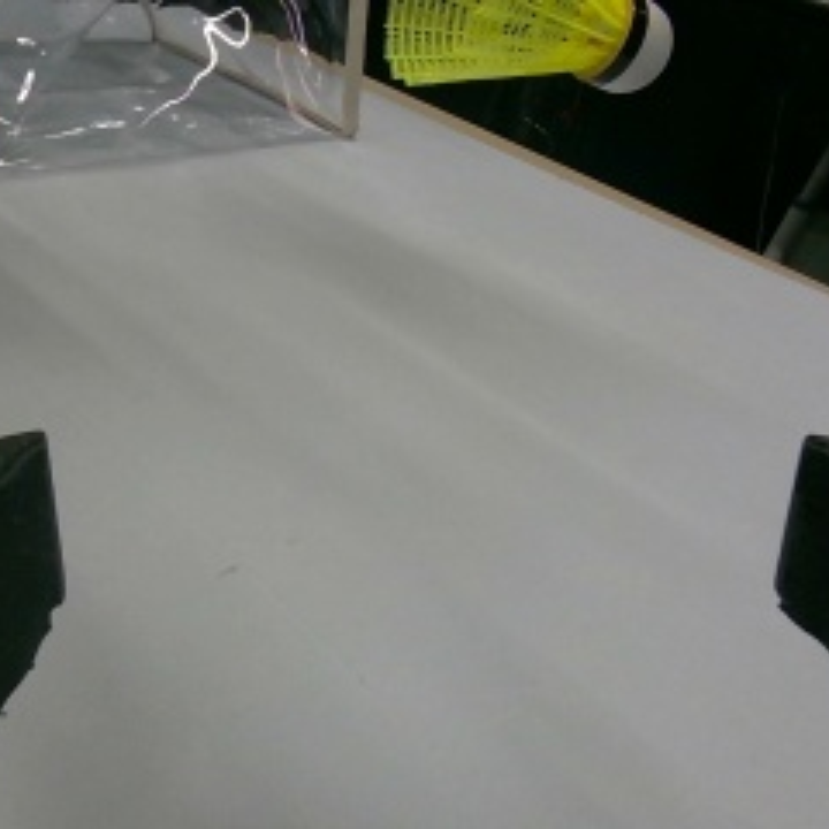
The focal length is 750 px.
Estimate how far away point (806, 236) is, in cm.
154.1
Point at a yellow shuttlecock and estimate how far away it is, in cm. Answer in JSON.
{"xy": [454, 39], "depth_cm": 21.7}
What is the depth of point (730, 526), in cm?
23.8
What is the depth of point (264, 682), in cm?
16.4
